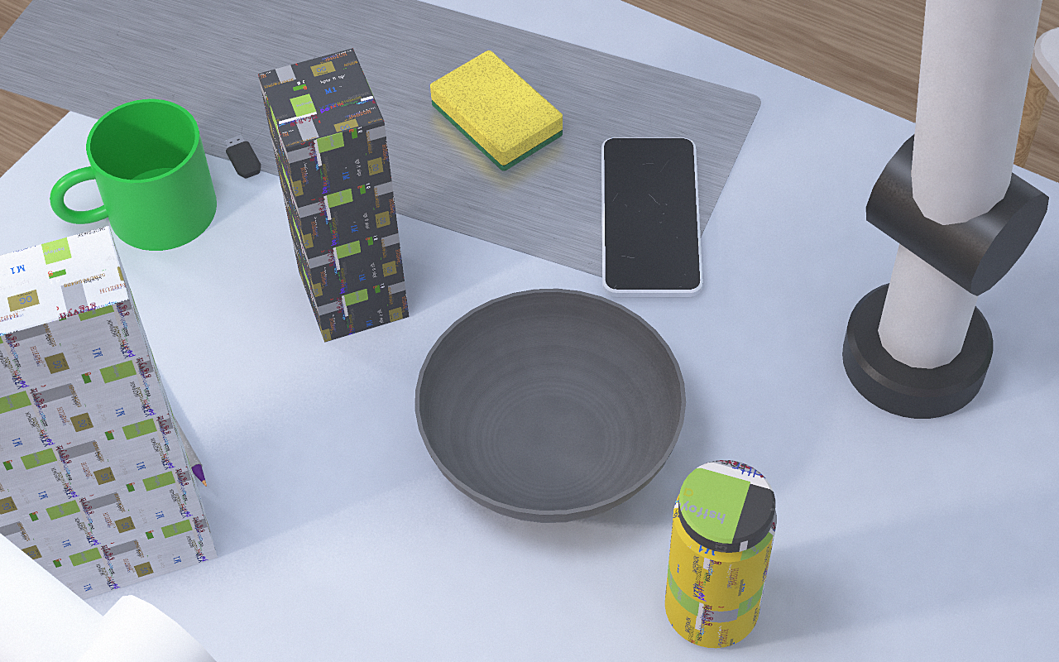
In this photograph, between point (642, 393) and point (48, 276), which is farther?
point (642, 393)

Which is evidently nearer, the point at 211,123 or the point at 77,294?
the point at 77,294

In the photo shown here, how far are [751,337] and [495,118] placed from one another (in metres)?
0.27

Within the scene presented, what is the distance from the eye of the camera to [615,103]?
1.39m

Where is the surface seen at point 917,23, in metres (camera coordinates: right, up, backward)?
(0.601, 0.477, -2.687)

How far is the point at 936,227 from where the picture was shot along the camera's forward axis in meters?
1.07

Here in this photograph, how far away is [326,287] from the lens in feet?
3.97

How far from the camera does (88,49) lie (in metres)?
1.44

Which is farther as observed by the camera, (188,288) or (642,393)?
(188,288)

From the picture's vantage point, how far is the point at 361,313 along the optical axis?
4.087 feet

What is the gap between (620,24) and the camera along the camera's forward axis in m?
1.44

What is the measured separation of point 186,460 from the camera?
3.611ft

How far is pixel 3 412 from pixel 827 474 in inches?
21.53

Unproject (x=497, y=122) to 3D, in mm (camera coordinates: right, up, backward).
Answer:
(-25, 162, -1347)

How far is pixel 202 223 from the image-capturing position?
51.71 inches

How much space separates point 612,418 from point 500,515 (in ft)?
0.35

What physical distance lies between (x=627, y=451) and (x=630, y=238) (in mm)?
187
